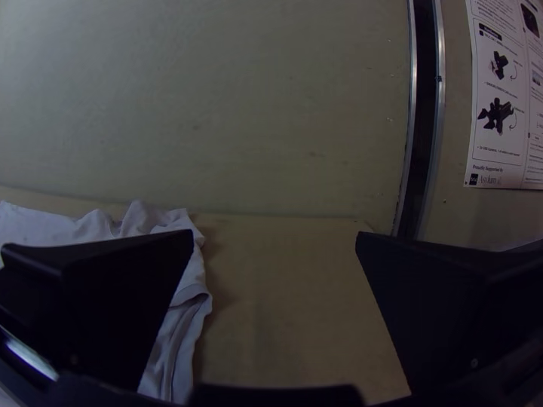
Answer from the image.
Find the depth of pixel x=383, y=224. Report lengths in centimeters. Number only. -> 61.4
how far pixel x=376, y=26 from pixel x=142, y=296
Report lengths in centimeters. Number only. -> 66.2
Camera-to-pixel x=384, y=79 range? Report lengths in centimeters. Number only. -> 51.0
